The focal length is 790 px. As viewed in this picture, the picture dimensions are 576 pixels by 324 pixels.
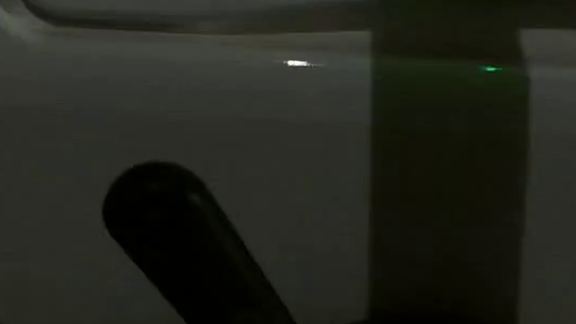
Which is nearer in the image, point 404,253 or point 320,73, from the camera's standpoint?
point 320,73

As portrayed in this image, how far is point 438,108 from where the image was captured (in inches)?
13.48

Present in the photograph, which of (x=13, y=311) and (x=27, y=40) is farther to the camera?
(x=13, y=311)

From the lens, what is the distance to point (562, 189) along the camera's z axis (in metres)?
0.356

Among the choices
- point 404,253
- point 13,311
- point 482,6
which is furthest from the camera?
point 13,311

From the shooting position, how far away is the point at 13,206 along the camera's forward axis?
0.377 meters

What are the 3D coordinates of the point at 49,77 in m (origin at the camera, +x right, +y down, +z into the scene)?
(-0.101, -0.035, 0.350)

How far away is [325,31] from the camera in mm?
343

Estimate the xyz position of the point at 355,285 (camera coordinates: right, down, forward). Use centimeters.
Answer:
(3.4, 6.2, 38.7)

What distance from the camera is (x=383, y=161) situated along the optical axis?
1.164ft

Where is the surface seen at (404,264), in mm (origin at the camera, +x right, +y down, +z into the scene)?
(57, 50, 379)

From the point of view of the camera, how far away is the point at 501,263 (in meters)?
0.376

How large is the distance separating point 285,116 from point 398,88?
5.0 centimetres

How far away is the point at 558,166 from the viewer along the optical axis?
0.351 m

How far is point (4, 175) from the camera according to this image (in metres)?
0.369

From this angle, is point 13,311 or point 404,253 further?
point 13,311

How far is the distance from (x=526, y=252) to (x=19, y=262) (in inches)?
9.73

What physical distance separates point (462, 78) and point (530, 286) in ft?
0.384

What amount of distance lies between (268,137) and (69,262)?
121 millimetres

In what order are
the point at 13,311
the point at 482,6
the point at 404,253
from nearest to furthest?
the point at 482,6 < the point at 404,253 < the point at 13,311

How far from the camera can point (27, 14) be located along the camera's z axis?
1.157ft

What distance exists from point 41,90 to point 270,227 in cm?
11.8
